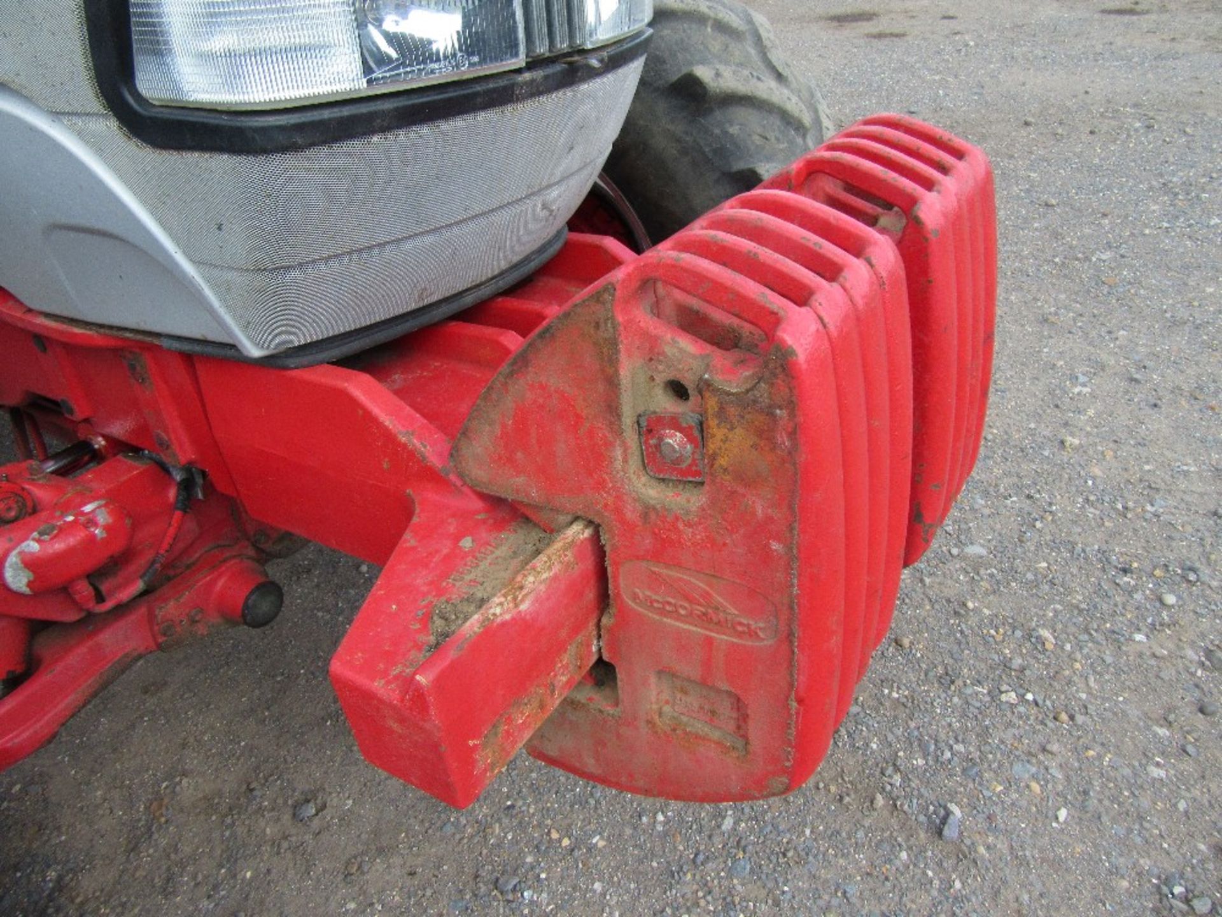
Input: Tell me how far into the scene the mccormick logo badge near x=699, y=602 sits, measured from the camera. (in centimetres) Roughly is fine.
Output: Estimated at 120 cm.
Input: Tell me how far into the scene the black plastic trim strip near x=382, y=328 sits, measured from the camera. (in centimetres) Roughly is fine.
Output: Estimated at 139 cm.
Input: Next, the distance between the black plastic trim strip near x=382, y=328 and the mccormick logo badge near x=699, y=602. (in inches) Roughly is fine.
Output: It's about 17 in.
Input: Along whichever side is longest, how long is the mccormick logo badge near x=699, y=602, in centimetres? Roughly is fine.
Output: Approximately 14 cm.
